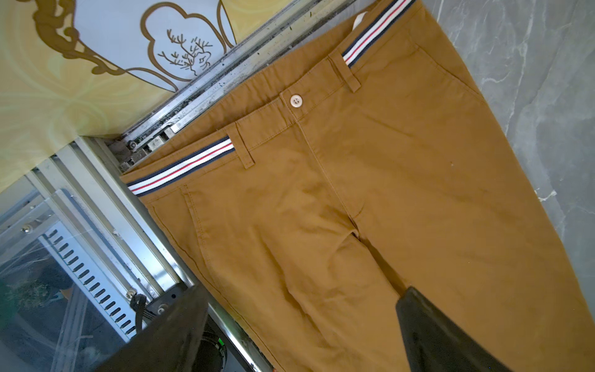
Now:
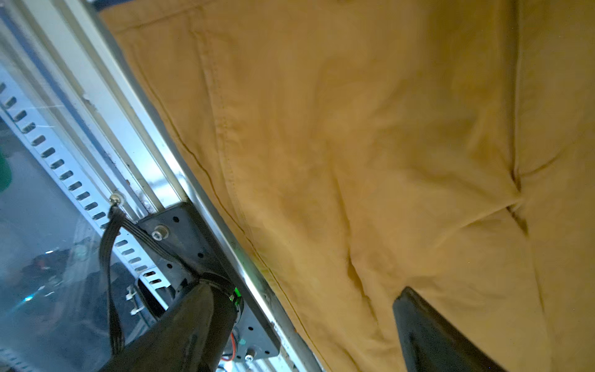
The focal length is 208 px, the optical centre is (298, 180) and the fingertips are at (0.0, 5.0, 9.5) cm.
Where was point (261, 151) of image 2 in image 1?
[222, 239]
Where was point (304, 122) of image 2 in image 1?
[242, 219]
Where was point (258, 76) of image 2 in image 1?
[216, 204]
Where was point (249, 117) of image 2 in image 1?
[214, 224]
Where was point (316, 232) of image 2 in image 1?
[260, 277]
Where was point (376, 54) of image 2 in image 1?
[268, 183]
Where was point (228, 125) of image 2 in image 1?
[203, 230]
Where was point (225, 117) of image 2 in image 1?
[201, 227]
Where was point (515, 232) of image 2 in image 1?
[361, 246]
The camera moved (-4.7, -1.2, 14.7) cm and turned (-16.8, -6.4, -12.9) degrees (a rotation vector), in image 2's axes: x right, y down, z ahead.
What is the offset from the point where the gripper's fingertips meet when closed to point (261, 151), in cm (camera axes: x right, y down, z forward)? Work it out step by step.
Match in image 1: (222, 239)
Lens distortion: small, but non-square pixels can throw off triangulation
Estimated depth ≈ 14.5 cm
Right of the camera = (x - centre x) * depth / focal length = (261 - 298) * 14.5 / 208 = -2.6 cm
Down from the camera = (y - centre y) * depth / focal length = (151 - 180) * 14.5 / 208 = -2.0 cm
From the fingertips = (right, down, depth) - fingertips = (-2.6, -2.0, 14.5) - (0.0, 5.0, 9.5) = (-2.6, -7.0, 5.0) cm
Would closing now pinch that exact spot? no
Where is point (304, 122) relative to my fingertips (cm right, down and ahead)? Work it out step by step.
Match in image 1: (242, 219)
Lens distortion: small, but non-square pixels can throw off triangulation
Estimated depth ≈ 13.8 cm
Right of the camera ≈ 0.4 cm
Down from the camera ≈ -3.6 cm
From the fingertips = (right, down, depth) - fingertips = (0.4, -3.6, 13.8) - (0.0, 5.0, 9.5) = (0.4, -8.6, 4.3) cm
Would closing now pinch that exact spot? no
